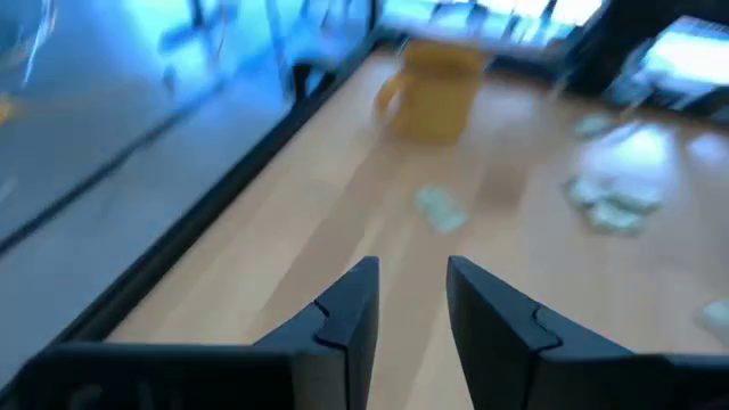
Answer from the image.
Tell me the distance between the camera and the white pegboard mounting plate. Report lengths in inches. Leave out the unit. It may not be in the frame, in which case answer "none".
none

